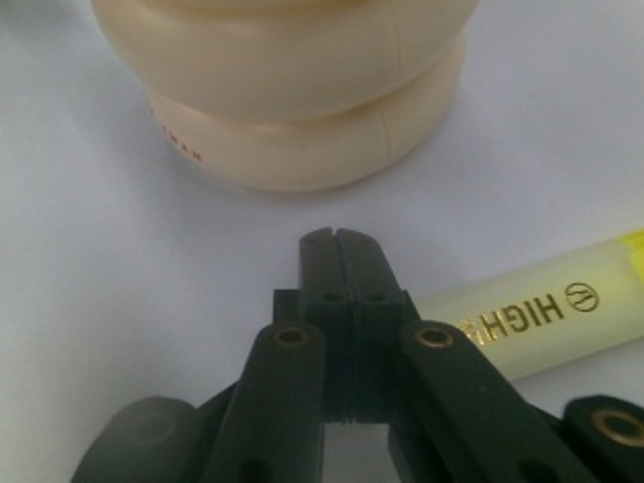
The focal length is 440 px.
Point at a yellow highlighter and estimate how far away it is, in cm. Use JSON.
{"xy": [567, 304], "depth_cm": 10.4}
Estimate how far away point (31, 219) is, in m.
0.153
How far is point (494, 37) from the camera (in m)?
0.160
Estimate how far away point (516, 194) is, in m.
0.133
